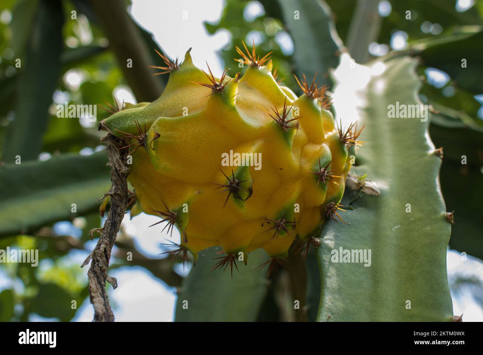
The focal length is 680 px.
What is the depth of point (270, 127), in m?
0.284
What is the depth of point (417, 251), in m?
0.291
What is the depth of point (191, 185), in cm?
28.2
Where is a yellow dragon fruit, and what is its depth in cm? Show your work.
Location: (236, 159)
Opposite edges: (99, 126), (343, 182)
Size in the image = sqrt((343 - 99)^2 + (182 - 126)^2) = 250 px
Physical size: about 10.5 cm
Distance = focal length * physical size / size in the image = 680 * 10.5 / 250 = 28.6 cm
